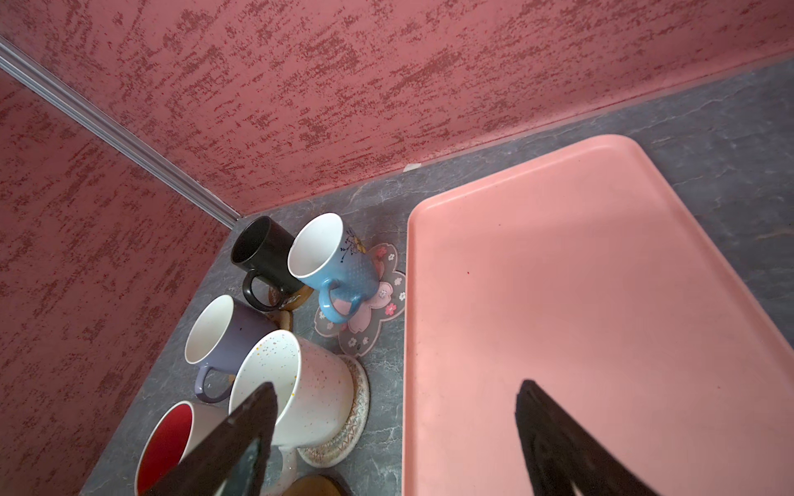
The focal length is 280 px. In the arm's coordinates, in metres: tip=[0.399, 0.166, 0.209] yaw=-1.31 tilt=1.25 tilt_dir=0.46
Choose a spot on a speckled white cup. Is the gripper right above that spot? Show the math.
Speckled white cup: at (307, 373)
Going straight down, the gripper lands at: (514, 459)
Error right in the image ≈ -0.141 m
Error up in the image ≈ 0.058 m
Image right, in the arm's axes = (cos(yaw), sin(yaw)) = (cos(-1.31), sin(-1.31)) = (0.258, -0.966)
Image up, in the arm's axes = (-sin(yaw), cos(yaw)) = (0.966, 0.258)
Move = error right × image right + error up × image up = -0.141 × (0.258, -0.966) + 0.058 × (0.966, 0.258) = (0.020, 0.151) m
Goal = tip + move = (0.399, 0.166) + (0.020, 0.151) = (0.419, 0.317) m
Distance to move = √(0.020² + 0.151²) = 0.152 m
Lined up (within 0.02 m)? 0.152 ≥ 0.02, so no
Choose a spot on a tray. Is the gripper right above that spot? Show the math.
Tray: at (575, 286)
Going straight down, the gripper lands at: (514, 459)
Error right in the image ≈ 0.090 m
Error up in the image ≈ 0.116 m
Image right, in the arm's axes = (cos(yaw), sin(yaw)) = (cos(-1.31), sin(-1.31)) = (0.258, -0.966)
Image up, in the arm's axes = (-sin(yaw), cos(yaw)) = (0.966, 0.258)
Move = error right × image right + error up × image up = 0.090 × (0.258, -0.966) + 0.116 × (0.966, 0.258) = (0.135, -0.057) m
Goal = tip + move = (0.399, 0.166) + (0.135, -0.057) = (0.534, 0.109) m
Distance to move = √(0.135² + (-0.057)²) = 0.147 m
Lined up (within 0.02 m)? 0.147 ≥ 0.02, so no
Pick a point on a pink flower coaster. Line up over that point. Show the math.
Pink flower coaster: at (359, 333)
Going straight down, the gripper lands at: (514, 459)
Error right in the image ≈ -0.152 m
Error up in the image ≈ 0.130 m
Image right, in the arm's axes = (cos(yaw), sin(yaw)) = (cos(-1.31), sin(-1.31)) = (0.258, -0.966)
Image up, in the arm's axes = (-sin(yaw), cos(yaw)) = (0.966, 0.258)
Move = error right × image right + error up × image up = -0.152 × (0.258, -0.966) + 0.130 × (0.966, 0.258) = (0.086, 0.180) m
Goal = tip + move = (0.399, 0.166) + (0.086, 0.180) = (0.485, 0.346) m
Distance to move = √(0.086² + 0.180²) = 0.199 m
Lined up before the move (within 0.02 m)? 0.199 ≥ 0.02, so no
